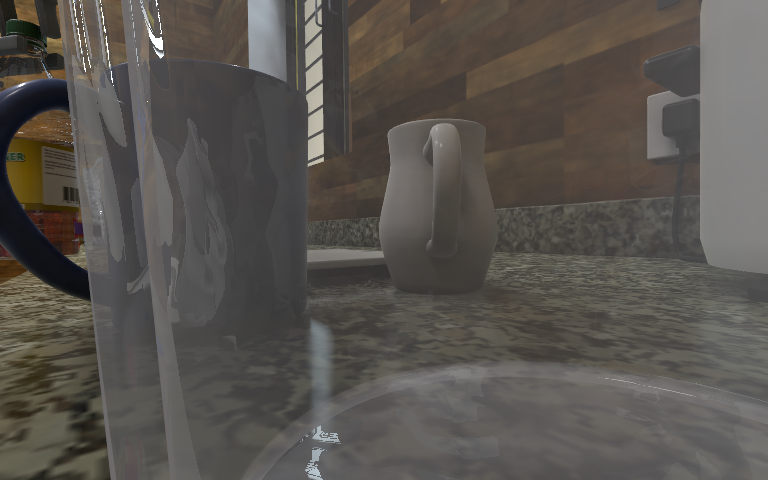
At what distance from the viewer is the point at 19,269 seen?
6.109 feet

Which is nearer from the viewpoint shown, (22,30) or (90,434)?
(90,434)

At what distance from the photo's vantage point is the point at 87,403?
8.6 cm

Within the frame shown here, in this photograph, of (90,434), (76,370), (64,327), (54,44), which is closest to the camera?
(90,434)

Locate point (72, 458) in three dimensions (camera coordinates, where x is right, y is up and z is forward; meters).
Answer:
(-0.051, -0.036, 0.064)

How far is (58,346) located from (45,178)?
1.444ft

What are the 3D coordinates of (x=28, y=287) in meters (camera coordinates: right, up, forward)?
(-0.261, -0.035, 0.287)

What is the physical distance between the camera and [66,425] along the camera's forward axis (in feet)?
0.25

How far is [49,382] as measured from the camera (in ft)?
0.32

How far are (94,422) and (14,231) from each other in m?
0.07

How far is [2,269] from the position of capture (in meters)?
1.83

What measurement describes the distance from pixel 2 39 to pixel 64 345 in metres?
0.52

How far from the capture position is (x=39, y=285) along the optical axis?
29.8 cm

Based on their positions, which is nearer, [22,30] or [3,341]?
[3,341]

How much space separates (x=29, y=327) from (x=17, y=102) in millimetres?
98

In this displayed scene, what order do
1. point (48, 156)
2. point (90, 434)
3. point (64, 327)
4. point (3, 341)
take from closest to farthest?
point (90, 434) < point (3, 341) < point (64, 327) < point (48, 156)

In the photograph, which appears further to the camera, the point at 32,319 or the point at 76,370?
the point at 32,319

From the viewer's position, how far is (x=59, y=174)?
1.532 ft

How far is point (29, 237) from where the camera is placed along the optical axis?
0.370ft

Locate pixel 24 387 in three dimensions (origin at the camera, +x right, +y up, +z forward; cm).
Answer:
(-8.8, -3.6, 9.5)

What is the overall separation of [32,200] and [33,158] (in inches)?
1.87

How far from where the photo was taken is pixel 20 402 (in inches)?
3.41

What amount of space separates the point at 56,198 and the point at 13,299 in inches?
11.75
